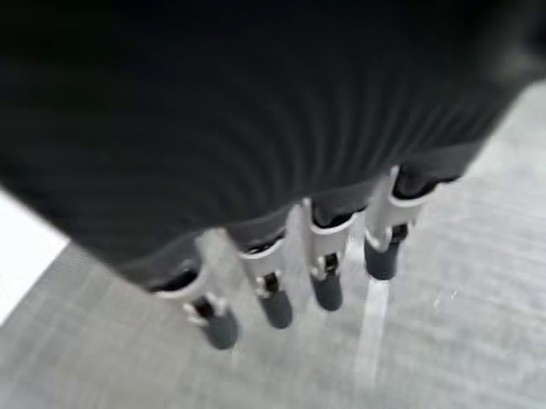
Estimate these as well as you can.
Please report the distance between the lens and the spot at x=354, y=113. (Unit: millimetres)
55

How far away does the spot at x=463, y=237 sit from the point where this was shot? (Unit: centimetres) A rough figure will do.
57

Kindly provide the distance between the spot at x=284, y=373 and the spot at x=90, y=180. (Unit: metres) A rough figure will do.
0.52

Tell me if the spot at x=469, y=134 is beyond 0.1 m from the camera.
nope

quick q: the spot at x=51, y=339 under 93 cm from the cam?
yep

